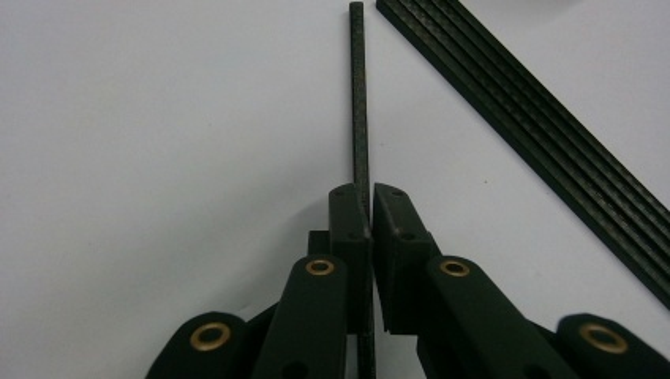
> Distance of pixel (372, 109) relative to pixel (7, 190) (centimeters)? A rough figure will do. Tell me briefly.
The real-world distance between pixel (7, 190) and pixel (372, 109) is approximately 13 cm.
> Give me the range from the camera to pixel (482, 248). Use centimeters. A rough figure will do. Tell me briefly.
The z-distance from the camera to pixel (482, 248) is 12 cm.
> Which is the far one, pixel (531, 21) or pixel (7, 190)? Tell me briefly.
Between pixel (7, 190) and pixel (531, 21), the one that lies farther from the camera is pixel (531, 21).
